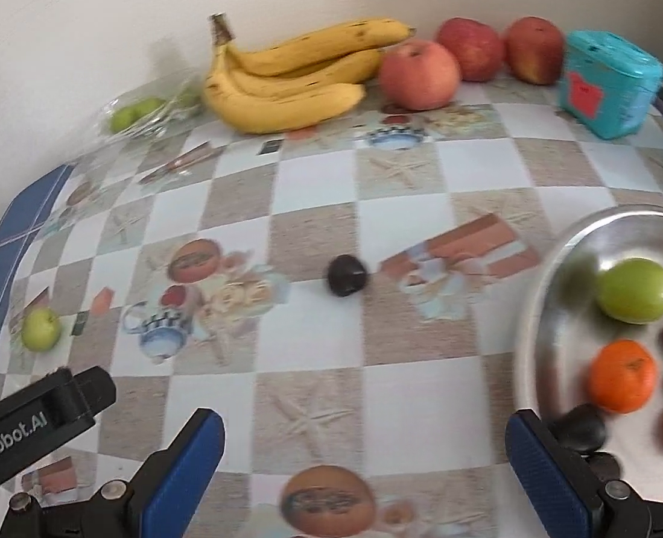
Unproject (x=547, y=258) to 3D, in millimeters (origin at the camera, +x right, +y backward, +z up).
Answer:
(117, -177, 9)

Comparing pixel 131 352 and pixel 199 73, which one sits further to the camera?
pixel 199 73

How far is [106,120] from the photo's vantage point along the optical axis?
0.44 metres

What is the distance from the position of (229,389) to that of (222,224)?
0.14 meters

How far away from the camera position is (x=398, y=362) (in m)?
0.20

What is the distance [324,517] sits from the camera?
0.16 metres

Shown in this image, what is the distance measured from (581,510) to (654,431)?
15.7 cm

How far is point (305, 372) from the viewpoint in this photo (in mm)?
209

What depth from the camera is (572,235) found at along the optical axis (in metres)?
0.18

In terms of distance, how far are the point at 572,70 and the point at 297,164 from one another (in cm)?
26.6

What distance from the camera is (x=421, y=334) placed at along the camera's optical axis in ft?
0.67

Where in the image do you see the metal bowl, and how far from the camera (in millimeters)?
(557, 283), 177 millimeters

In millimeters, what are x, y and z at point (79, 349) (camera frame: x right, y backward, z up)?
(-225, -267, -63)

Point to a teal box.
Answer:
(609, 81)

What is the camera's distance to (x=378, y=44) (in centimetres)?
32.9

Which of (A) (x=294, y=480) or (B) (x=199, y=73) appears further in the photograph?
(B) (x=199, y=73)

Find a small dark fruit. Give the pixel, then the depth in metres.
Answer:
(346,275), 0.217 metres

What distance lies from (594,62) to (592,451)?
0.962 ft

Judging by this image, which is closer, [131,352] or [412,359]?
[412,359]

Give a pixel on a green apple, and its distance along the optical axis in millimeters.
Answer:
(637, 290), 152 millimeters

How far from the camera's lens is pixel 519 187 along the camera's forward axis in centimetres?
24.4
